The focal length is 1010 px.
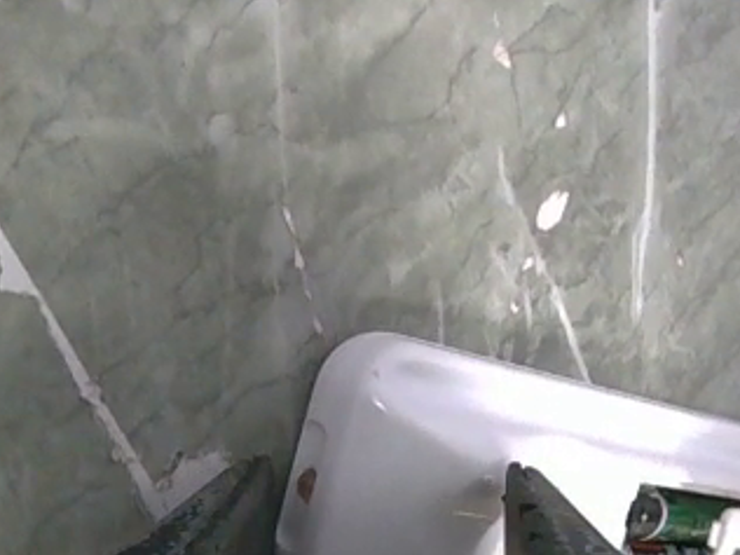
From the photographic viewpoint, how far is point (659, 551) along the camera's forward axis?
0.168 metres

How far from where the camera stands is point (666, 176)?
0.195 metres

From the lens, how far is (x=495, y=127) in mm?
169

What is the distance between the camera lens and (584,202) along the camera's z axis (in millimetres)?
183

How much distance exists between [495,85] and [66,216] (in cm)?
7.3

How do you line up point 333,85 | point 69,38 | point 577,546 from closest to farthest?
point 577,546 → point 69,38 → point 333,85

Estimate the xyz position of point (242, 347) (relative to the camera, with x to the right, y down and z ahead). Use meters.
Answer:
(-0.018, 0.010, 0.148)

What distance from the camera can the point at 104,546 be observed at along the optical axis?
0.458ft

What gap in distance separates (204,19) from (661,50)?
92mm

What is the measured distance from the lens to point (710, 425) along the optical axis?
18.3 centimetres

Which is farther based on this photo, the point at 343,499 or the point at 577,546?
the point at 343,499

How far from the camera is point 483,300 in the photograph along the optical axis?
173 mm

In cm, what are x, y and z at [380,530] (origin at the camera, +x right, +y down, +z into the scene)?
(0.2, 3.6, 14.2)

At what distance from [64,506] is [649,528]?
9.5cm

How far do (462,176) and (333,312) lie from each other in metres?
0.032

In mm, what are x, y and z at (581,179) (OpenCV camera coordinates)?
(38, -17, 182)

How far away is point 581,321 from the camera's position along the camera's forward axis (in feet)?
0.615

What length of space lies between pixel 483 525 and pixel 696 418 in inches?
2.24

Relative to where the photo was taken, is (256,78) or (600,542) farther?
(256,78)

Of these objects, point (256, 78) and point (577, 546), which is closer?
point (577, 546)

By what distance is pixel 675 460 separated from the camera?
17.1cm

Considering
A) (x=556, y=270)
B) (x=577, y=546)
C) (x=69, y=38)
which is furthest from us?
(x=556, y=270)

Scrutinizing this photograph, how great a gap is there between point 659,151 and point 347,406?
0.087 meters
